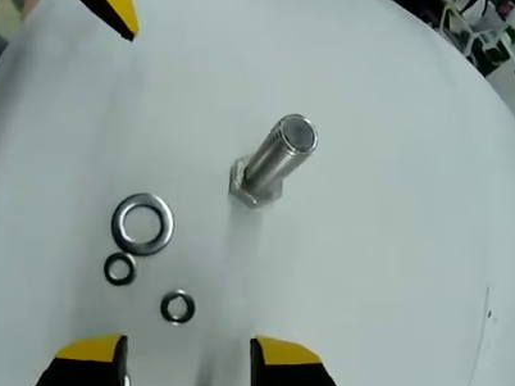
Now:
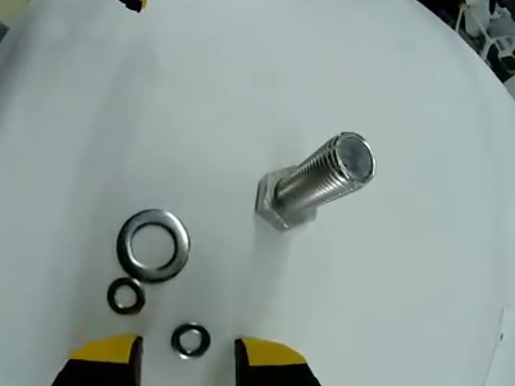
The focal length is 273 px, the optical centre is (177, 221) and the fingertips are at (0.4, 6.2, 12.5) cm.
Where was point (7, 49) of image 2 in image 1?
[8, 63]
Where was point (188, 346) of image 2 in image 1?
[175, 313]
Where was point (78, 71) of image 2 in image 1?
[76, 82]
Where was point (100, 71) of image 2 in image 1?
[95, 81]
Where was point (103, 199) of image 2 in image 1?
[99, 187]
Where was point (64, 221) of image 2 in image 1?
[66, 207]
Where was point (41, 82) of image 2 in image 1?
[42, 92]
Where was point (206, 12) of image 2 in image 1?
[189, 24]
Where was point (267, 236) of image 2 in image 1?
[240, 212]
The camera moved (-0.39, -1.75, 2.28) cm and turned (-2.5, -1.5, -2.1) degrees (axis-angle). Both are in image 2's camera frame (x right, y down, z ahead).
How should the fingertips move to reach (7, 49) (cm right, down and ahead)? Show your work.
Match in image 1: (8, 63)
Lens distortion: too large to triangulate
Estimated depth ≈ 15.6 cm
Right of the camera ≈ -13.9 cm
Down from the camera ≈ -14.0 cm
From the fingertips = (right, down, depth) − fingertips = (-13.9, -14.0, 15.6) − (0.4, 6.2, 12.5) = (-14.3, -20.2, 3.1) cm
If I closed now, would that point be between the fingertips? no
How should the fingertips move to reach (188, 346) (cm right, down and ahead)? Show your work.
Match in image 1: (175, 313)
Lens distortion: too large to triangulate
Estimated depth ≈ 12.5 cm
Right of the camera ≈ 0.6 cm
Down from the camera ≈ 6.2 cm
From the fingertips = (right, down, depth) − fingertips = (0.6, 6.2, 12.5) − (0.4, 6.2, 12.5) = (0.2, 0.0, 0.0) cm
If I closed now, would that point be between the fingertips? yes
